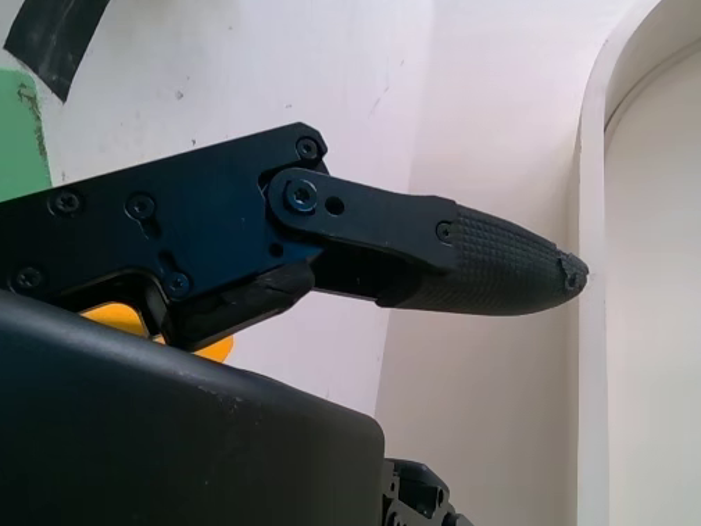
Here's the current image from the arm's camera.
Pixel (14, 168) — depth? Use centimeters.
14.4 centimeters
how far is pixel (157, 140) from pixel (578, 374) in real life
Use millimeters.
493 millimeters
